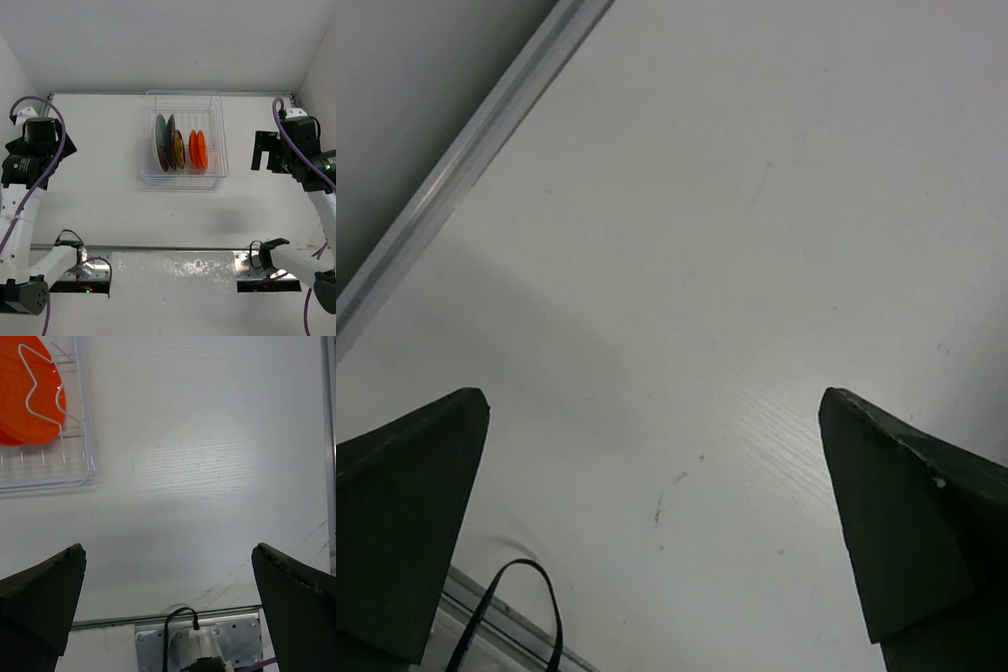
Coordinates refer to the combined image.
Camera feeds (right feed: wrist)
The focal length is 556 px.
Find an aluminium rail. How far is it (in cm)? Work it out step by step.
Location: (428, 219)
Edge pixels: (412, 199), (443, 223)
Span in pixels = √((443 - 412)² + (223 - 199)²) = 39 px
True span ≈ 3.1 cm
Distance from the camera = focal length × true span / span in pixels = 556 × 3.1 / 39 = 44.2 cm
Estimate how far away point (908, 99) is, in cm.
44.4
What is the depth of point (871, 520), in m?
0.112
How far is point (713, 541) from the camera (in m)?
0.410
